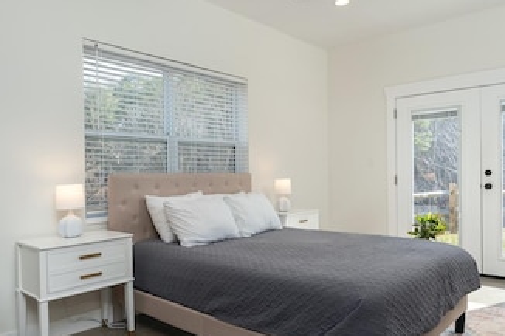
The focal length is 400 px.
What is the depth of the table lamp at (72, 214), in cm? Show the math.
Endpoints: (70, 183), (70, 238)
Real size ≈ 36.6 cm
Size in pixels = 238 − 183 = 55 px
Distance from the camera = focal length × real size ÷ size in pixels = 400 × 36.6 ÷ 55 = 266.2 cm
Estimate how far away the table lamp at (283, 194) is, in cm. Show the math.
Endpoints: (282, 177), (282, 212)
Real size ≈ 38.0 cm
Size in pixels = 212 − 177 = 35 px
Distance from the camera = focal length × real size ÷ size in pixels = 400 × 38.0 ÷ 35 = 434.3 cm
